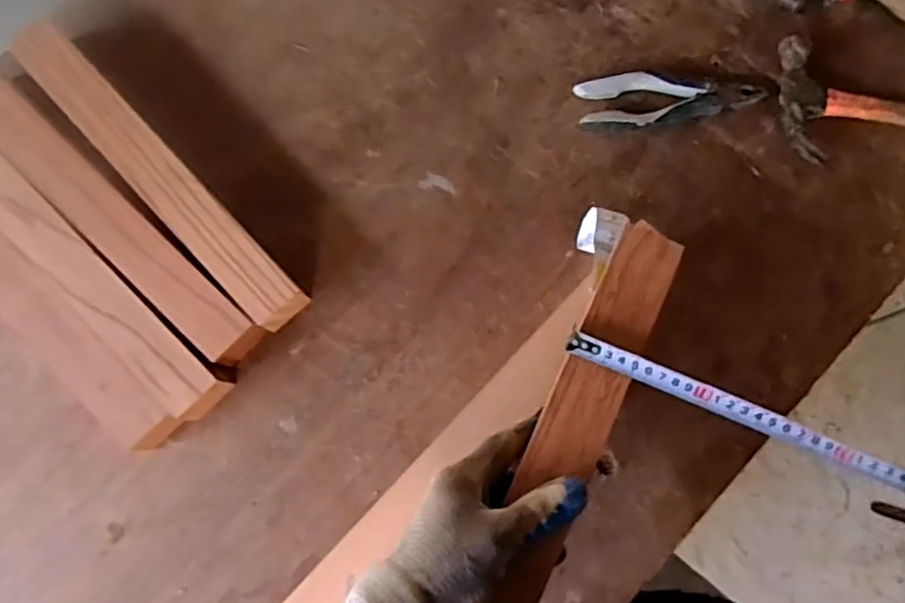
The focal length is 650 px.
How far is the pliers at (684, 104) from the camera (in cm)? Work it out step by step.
Edges: (572, 94), (770, 94)
Actual size across the view: about 20.6 cm
Size in the image = 770 - 572 = 198 px
Distance from the camera = focal length * actual size / size in the image = 650 * 20.6 / 198 = 67.6 cm
